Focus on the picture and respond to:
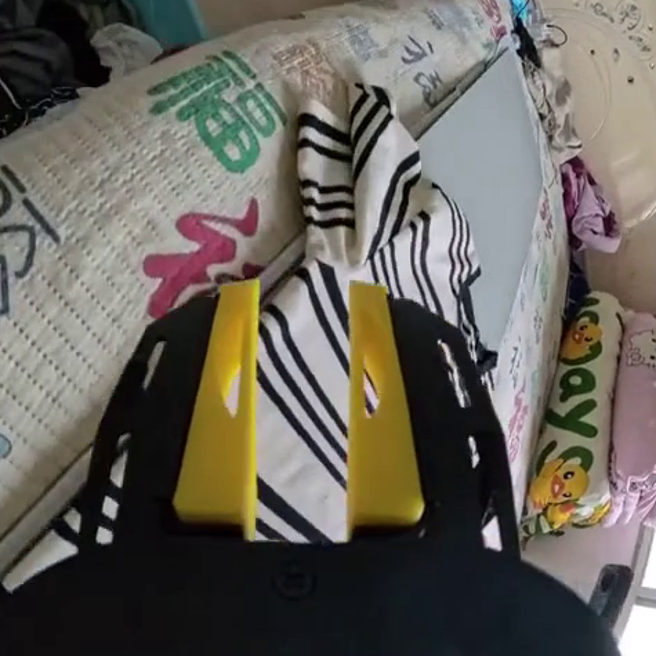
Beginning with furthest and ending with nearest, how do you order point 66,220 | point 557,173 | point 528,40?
point 557,173 → point 528,40 → point 66,220

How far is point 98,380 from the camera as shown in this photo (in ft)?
0.564

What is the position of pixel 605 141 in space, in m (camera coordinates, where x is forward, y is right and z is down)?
(1.275, 1.194, -0.738)

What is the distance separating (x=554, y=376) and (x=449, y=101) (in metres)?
1.136

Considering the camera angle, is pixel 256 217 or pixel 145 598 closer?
pixel 145 598

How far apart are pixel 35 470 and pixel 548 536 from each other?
68.61 inches

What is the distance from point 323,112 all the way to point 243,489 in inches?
11.42

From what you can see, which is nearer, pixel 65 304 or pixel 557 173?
pixel 65 304

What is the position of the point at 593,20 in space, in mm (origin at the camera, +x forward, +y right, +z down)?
(956, 1036, -1103)

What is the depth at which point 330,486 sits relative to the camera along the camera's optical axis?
30.0 centimetres

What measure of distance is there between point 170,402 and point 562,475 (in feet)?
4.194

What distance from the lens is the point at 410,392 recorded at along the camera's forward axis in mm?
87

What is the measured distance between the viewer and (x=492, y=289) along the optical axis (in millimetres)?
575

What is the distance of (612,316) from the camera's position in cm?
128.5

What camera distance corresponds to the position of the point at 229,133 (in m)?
0.221

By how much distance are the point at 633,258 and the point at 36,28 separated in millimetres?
2194

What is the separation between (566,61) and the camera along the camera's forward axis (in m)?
1.105

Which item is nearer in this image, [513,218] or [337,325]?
[337,325]

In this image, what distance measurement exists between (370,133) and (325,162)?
0.057 m

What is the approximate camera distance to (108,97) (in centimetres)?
17.7

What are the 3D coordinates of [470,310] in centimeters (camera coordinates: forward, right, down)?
(49.3, 18.7, -2.1)

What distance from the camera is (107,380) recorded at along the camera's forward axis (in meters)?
0.175

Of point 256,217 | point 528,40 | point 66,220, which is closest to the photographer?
point 66,220
